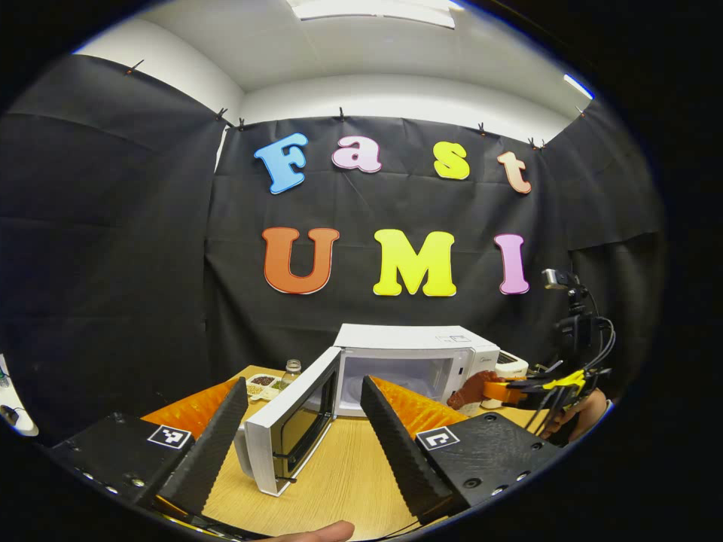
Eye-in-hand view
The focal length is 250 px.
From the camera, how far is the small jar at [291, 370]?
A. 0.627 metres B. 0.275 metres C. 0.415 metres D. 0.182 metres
C
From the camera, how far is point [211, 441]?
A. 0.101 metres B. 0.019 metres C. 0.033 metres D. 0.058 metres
D
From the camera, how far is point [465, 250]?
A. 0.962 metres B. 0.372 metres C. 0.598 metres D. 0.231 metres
A
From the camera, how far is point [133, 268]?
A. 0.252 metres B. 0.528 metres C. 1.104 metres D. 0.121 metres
B
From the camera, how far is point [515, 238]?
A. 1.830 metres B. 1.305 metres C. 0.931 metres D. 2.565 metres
C
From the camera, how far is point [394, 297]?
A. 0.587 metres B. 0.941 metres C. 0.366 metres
B
